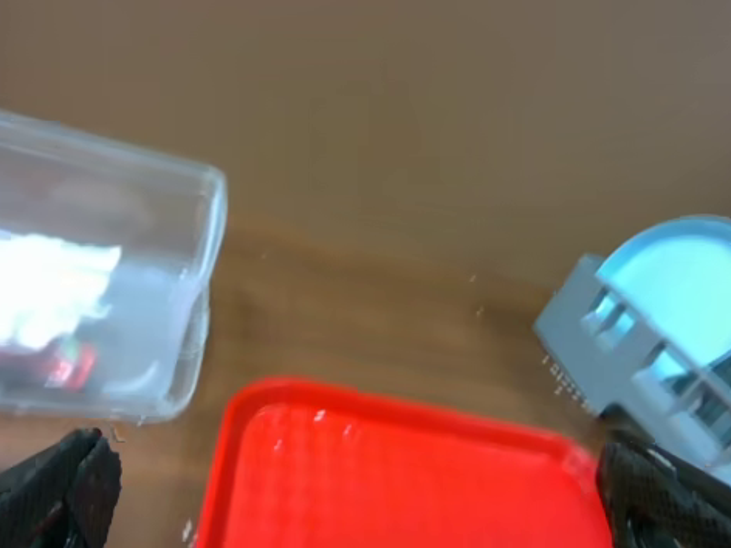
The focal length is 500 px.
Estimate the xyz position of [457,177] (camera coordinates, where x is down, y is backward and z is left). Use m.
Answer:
(-0.120, -0.625, -0.114)

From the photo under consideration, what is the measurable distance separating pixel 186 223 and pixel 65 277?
0.105m

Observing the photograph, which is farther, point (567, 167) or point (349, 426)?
point (567, 167)

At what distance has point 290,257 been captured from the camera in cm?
55.7

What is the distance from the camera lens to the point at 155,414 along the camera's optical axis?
1.020 feet

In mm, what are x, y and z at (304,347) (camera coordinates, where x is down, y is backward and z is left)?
(63, -427, 52)

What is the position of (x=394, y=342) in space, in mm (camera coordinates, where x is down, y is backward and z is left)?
(66, -481, -27)

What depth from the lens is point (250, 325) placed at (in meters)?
0.427

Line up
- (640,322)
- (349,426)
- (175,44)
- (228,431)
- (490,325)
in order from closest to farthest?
(228,431)
(349,426)
(640,322)
(175,44)
(490,325)

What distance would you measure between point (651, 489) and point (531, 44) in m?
0.581

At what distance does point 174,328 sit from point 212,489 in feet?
0.474

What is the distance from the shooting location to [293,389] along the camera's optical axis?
35.7 cm

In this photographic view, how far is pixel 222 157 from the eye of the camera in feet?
1.874

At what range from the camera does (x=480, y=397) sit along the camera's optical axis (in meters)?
0.451

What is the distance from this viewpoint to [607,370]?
48.5 cm

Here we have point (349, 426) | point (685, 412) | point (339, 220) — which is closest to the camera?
point (349, 426)

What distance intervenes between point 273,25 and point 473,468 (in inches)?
18.05

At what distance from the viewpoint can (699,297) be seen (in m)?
0.492

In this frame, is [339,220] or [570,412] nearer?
[570,412]

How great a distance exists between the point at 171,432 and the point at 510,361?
0.345 meters

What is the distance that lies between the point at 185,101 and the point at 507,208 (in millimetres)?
408

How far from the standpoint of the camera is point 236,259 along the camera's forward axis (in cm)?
51.3

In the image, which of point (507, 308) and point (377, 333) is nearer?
point (377, 333)
